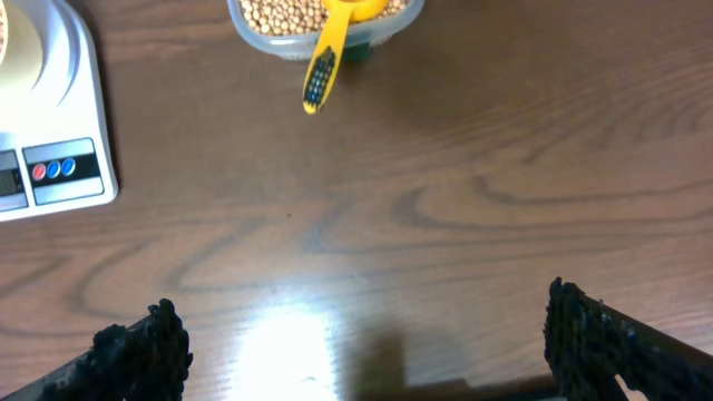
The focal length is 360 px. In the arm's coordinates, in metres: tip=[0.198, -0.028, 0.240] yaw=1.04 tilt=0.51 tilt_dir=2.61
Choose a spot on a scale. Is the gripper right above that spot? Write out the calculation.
Scale: pixel (58, 178)
Where the gripper would land: (355, 257)
Gap right in the picture ≈ -0.275 m
Gap up in the picture ≈ 0.072 m
Picture right, in the arm's axes = (cos(yaw), sin(yaw)) = (cos(1.04), sin(1.04)) = (0.506, 0.862)
Picture up, in the arm's axes = (-sin(yaw), cos(yaw)) = (-0.862, 0.506)
Move = gap right × picture right + gap up × picture up = -0.275 × (0.506, 0.862) + 0.072 × (-0.862, 0.506) = (-0.201, -0.201) m
Goal = tip + move = (0.198, -0.028) + (-0.201, -0.201) = (-0.003, -0.229) m
Length of the move = √((-0.201)² + (-0.201)²) = 0.284 m
Lined up (within 0.02 m)? 0.284 ≥ 0.02, so no
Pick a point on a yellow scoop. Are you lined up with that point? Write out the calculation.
Yellow scoop: pixel (318, 84)
Where the gripper would land: (355, 257)
Gap right in the picture ≈ -0.027 m
Gap up in the picture ≈ 0.134 m
Picture right, in the arm's axes = (cos(yaw), sin(yaw)) = (cos(1.04), sin(1.04)) = (0.506, 0.862)
Picture up, in the arm's axes = (-sin(yaw), cos(yaw)) = (-0.862, 0.506)
Move = gap right × picture right + gap up × picture up = -0.027 × (0.506, 0.862) + 0.134 × (-0.862, 0.506) = (-0.129, 0.045) m
Goal = tip + move = (0.198, -0.028) + (-0.129, 0.045) = (0.069, 0.017) m
Length of the move = √((-0.129)² + 0.045²) = 0.137 m
Lined up (within 0.02 m)? 0.137 ≥ 0.02, so no
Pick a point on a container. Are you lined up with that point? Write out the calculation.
Container: pixel (293, 46)
Where the gripper would land: (355, 257)
Gap right in the picture ≈ -0.048 m
Gap up in the picture ≈ 0.169 m
Picture right, in the arm's axes = (cos(yaw), sin(yaw)) = (cos(1.04), sin(1.04)) = (0.506, 0.862)
Picture up, in the arm's axes = (-sin(yaw), cos(yaw)) = (-0.862, 0.506)
Move = gap right × picture right + gap up × picture up = -0.048 × (0.506, 0.862) + 0.169 × (-0.862, 0.506) = (-0.170, 0.044) m
Goal = tip + move = (0.198, -0.028) + (-0.170, 0.044) = (0.028, 0.016) m
Length of the move = √((-0.170)² + 0.044²) = 0.176 m
Lined up (within 0.02 m)? 0.176 ≥ 0.02, so no
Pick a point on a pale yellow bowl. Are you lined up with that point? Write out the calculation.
Pale yellow bowl: pixel (20, 54)
Where the gripper would land: (355, 257)
Gap right in the picture ≈ -0.266 m
Gap up in the picture ≈ 0.164 m
Picture right, in the arm's axes = (cos(yaw), sin(yaw)) = (cos(1.04), sin(1.04)) = (0.506, 0.862)
Picture up, in the arm's axes = (-sin(yaw), cos(yaw)) = (-0.862, 0.506)
Move = gap right × picture right + gap up × picture up = -0.266 × (0.506, 0.862) + 0.164 × (-0.862, 0.506) = (-0.276, -0.146) m
Goal = tip + move = (0.198, -0.028) + (-0.276, -0.146) = (-0.078, -0.174) m
Length of the move = √((-0.276)² + (-0.146)²) = 0.312 m
Lined up (within 0.02 m)? 0.312 ≥ 0.02, so no
